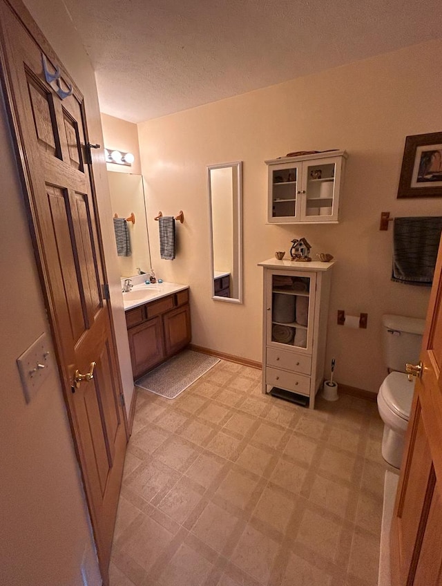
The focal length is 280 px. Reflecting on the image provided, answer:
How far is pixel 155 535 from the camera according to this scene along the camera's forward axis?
1383 mm

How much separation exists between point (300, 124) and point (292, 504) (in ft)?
8.35

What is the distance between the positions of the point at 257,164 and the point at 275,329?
1412mm

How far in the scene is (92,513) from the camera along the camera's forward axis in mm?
1094

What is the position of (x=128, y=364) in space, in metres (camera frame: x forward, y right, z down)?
(2.29, -0.77, 0.59)

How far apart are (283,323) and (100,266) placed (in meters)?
1.44

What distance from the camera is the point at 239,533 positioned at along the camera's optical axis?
139 cm

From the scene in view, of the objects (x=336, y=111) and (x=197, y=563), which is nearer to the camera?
(x=197, y=563)

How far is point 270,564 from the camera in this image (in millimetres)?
1255

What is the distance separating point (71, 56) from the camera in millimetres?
1404

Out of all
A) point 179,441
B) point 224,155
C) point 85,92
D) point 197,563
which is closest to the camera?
point 197,563

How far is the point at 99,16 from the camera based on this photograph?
54.7 inches

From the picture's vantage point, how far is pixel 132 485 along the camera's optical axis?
1.65m

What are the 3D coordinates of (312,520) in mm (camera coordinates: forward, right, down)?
(1431, 474, 1179)

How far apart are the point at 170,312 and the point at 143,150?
1751 mm

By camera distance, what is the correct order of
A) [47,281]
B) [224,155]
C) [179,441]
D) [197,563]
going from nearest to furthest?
1. [47,281]
2. [197,563]
3. [179,441]
4. [224,155]

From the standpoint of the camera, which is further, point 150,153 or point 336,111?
point 150,153

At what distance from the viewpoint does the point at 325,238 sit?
221cm

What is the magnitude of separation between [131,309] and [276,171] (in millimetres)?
1665

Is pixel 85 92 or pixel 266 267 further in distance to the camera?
pixel 266 267

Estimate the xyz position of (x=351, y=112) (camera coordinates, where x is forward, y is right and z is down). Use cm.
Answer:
(194, 91, -126)

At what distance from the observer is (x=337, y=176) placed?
1930 mm

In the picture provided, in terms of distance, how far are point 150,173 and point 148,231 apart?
626mm
